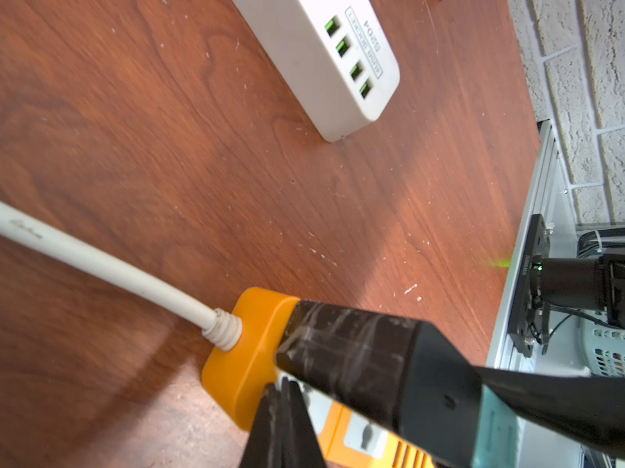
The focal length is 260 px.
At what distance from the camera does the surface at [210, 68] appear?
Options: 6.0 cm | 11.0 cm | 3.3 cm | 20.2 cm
11.0 cm
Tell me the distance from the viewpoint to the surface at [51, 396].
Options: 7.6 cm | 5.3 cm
7.6 cm
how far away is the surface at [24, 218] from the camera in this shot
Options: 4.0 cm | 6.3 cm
6.3 cm
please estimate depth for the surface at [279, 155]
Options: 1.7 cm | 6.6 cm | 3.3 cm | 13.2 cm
13.2 cm
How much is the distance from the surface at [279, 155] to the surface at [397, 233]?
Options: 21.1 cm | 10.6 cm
10.6 cm
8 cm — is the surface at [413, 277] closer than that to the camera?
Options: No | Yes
No
